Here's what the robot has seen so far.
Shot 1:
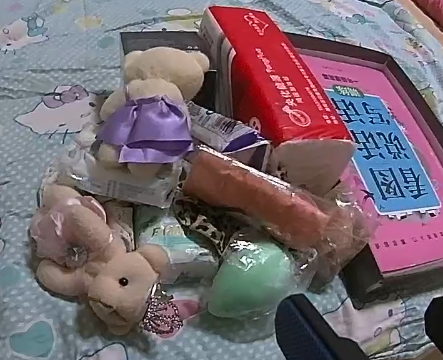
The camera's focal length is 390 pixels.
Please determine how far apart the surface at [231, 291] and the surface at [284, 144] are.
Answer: 9.7 cm
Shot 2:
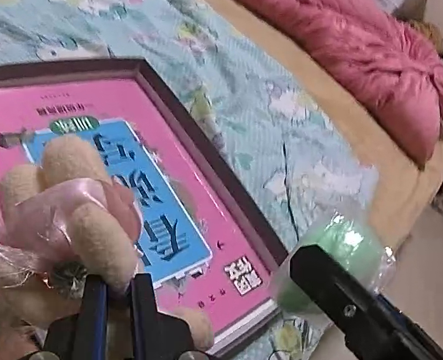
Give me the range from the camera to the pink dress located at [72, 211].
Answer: 11.0 cm
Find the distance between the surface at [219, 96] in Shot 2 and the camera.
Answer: 48.9 cm
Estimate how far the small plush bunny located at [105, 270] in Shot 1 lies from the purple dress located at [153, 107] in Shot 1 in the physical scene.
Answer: 10.2 cm
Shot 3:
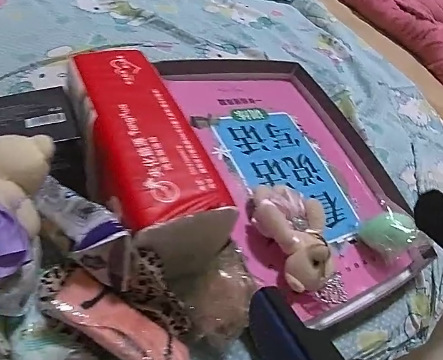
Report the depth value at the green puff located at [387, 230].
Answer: 34.7 cm
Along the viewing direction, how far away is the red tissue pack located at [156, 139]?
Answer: 25.5 cm
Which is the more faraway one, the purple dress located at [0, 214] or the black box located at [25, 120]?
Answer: the black box
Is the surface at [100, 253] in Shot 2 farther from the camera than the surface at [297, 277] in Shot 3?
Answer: no
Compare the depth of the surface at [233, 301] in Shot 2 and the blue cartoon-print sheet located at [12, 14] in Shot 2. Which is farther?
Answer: the blue cartoon-print sheet located at [12, 14] in Shot 2
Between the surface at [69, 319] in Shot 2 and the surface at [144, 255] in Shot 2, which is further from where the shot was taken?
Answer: the surface at [144, 255] in Shot 2
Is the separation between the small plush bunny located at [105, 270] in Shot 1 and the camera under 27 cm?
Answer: yes
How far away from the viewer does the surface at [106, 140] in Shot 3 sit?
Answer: 24.4 cm
